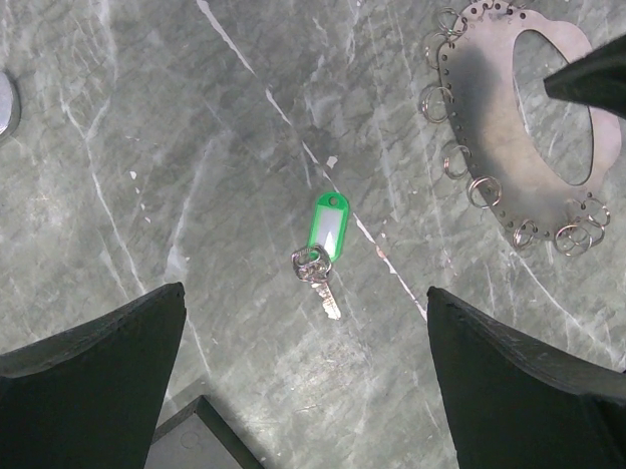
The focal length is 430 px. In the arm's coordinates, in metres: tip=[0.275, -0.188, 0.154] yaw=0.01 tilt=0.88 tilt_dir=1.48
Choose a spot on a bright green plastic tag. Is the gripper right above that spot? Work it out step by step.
Bright green plastic tag: at (333, 205)
Spot straight below the gripper: (288, 267)
Offset right in the picture ≈ 0.029 m
Offset up in the picture ≈ 0.041 m
Picture right, in the arm's axes = (cos(yaw), sin(yaw)) = (cos(0.01), sin(0.01)) = (1.000, 0.010)
Picture up, in the arm's axes = (-sin(yaw), cos(yaw)) = (-0.010, 1.000)
Move = offset right × picture right + offset up × picture up = 0.029 × (1.000, 0.010) + 0.041 × (-0.010, 1.000) = (0.029, 0.041) m
Target = tip + move = (0.275, -0.188) + (0.029, 0.041) = (0.304, -0.147) m
Distance to move = √(0.029² + 0.041²) = 0.050 m
Lined up (within 0.02 m)? 0.050 ≥ 0.02, so no
